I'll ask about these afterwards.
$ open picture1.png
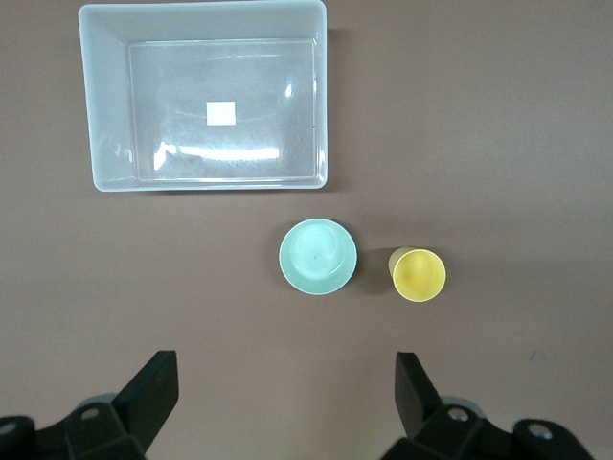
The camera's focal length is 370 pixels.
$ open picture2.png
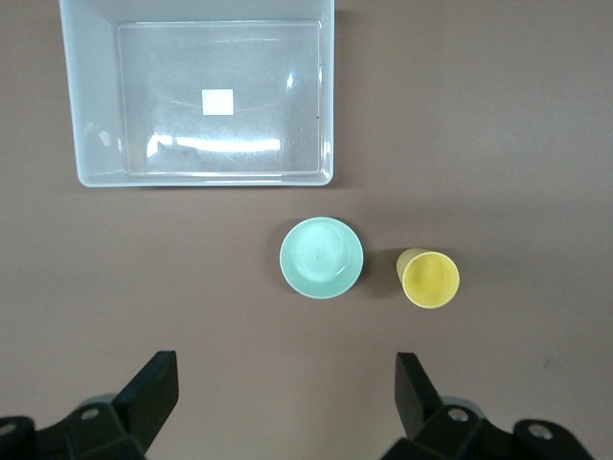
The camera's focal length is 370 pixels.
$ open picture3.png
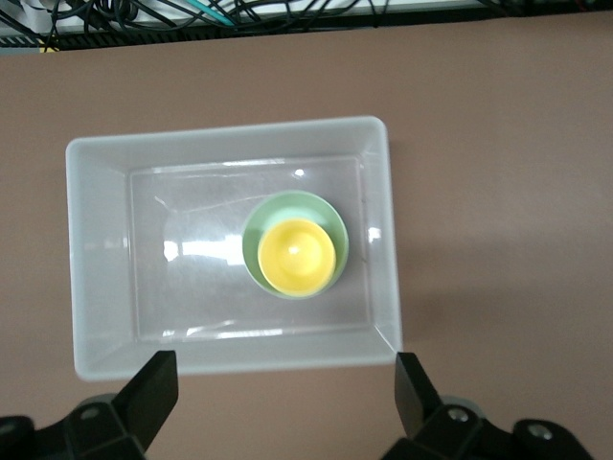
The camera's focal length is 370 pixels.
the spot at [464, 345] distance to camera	452 millimeters
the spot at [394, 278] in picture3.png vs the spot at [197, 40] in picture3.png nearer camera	the spot at [394, 278] in picture3.png
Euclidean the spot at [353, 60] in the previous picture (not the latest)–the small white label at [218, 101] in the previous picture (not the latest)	203 millimeters
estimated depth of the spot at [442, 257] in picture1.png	612 millimeters
